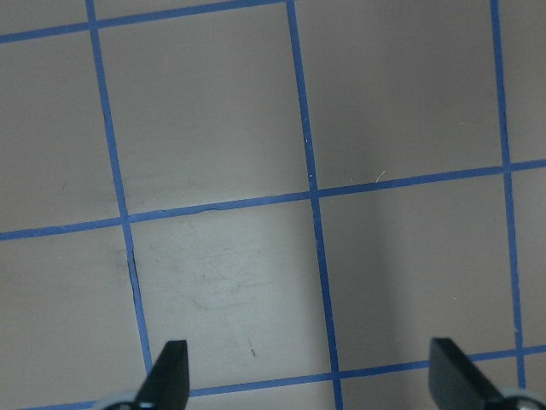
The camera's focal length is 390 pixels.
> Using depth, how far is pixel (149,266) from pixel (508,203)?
Estimated: 18 in.
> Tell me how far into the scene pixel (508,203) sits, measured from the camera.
19 in from the camera.
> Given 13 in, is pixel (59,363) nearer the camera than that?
No.
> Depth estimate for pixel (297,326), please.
Maybe 20 in.
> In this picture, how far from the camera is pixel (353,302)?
The depth is 20 in.
